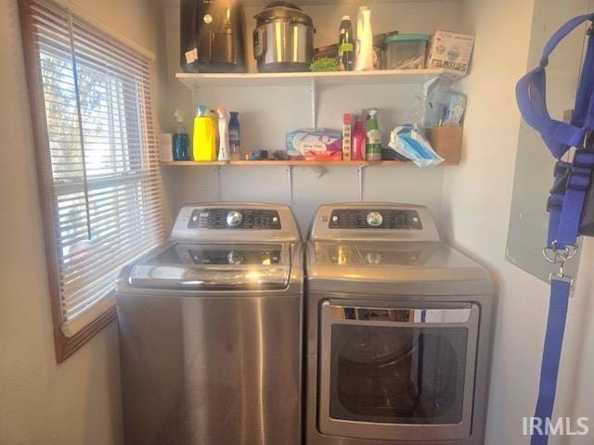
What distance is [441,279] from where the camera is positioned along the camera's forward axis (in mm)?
1265

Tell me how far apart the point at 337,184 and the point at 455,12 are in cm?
102

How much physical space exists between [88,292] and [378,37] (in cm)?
165

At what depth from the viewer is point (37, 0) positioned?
1.03m

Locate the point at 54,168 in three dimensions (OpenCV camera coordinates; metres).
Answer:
(-0.73, -0.16, 1.11)

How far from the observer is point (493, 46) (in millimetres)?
1400

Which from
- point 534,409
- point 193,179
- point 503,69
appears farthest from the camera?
point 193,179

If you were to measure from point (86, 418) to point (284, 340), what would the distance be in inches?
28.2

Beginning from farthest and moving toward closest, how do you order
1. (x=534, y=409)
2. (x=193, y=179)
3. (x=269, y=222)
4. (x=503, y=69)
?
(x=193, y=179) → (x=269, y=222) → (x=503, y=69) → (x=534, y=409)

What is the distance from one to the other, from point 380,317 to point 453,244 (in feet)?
2.29

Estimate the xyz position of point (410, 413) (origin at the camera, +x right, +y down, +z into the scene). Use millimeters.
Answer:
(424, 716, 1379)

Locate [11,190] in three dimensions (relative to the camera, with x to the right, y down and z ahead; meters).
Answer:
(-0.73, -0.08, 0.95)

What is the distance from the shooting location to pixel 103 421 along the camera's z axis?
4.43 ft

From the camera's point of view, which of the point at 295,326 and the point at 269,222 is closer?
the point at 295,326

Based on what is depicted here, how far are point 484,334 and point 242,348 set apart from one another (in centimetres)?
85

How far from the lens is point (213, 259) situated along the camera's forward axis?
58.6 inches

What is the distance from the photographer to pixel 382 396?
4.60ft

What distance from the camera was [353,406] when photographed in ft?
4.55

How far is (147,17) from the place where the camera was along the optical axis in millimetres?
1745

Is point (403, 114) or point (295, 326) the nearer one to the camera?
point (295, 326)

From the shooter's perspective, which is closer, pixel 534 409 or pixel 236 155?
pixel 534 409

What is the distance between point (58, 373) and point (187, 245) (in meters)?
0.72

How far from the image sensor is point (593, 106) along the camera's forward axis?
69 centimetres
